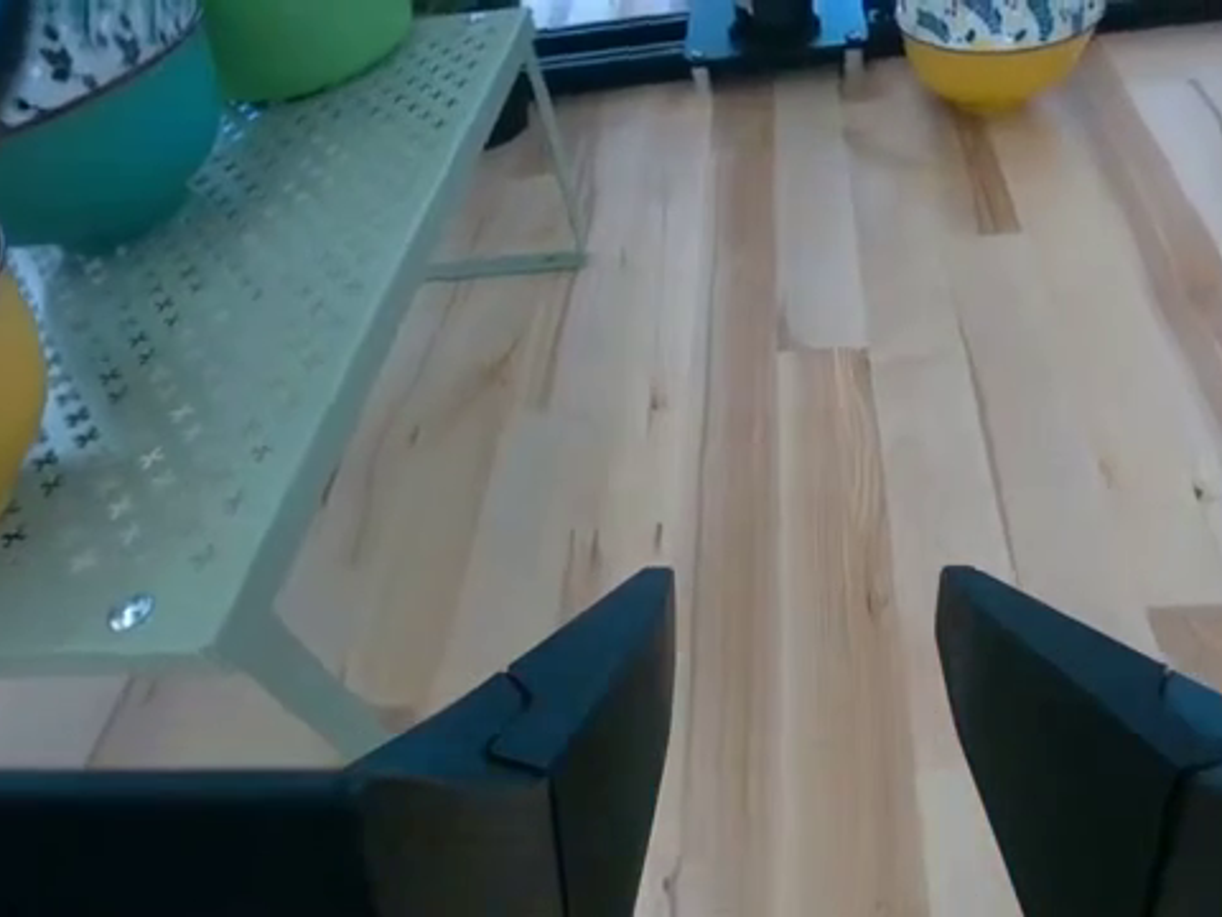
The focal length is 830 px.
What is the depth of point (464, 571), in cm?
34.0
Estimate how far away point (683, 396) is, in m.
0.389
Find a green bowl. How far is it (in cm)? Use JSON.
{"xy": [291, 47], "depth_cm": 31.5}
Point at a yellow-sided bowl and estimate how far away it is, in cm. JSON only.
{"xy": [989, 80], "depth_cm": 48.1}
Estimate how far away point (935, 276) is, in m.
0.421
